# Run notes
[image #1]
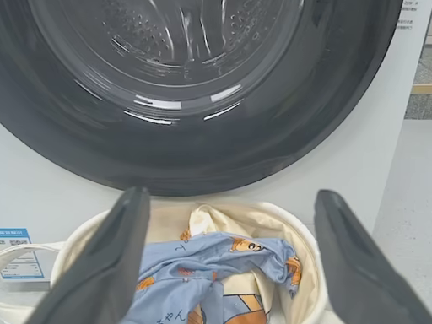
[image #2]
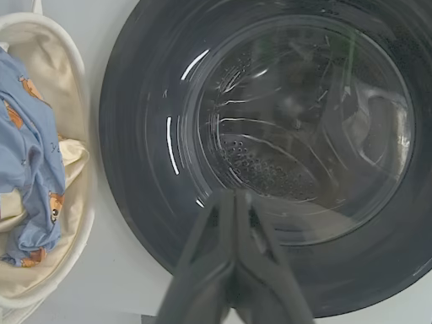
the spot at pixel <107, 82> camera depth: 520 mm
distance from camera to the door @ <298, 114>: 556 mm
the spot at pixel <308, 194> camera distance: 567 mm
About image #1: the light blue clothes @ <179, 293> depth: 462 mm
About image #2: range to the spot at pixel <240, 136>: 579 mm
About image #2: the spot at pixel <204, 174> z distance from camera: 581 mm
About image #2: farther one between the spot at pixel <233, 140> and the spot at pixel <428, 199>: The spot at pixel <233, 140>
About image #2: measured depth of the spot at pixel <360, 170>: 543 mm
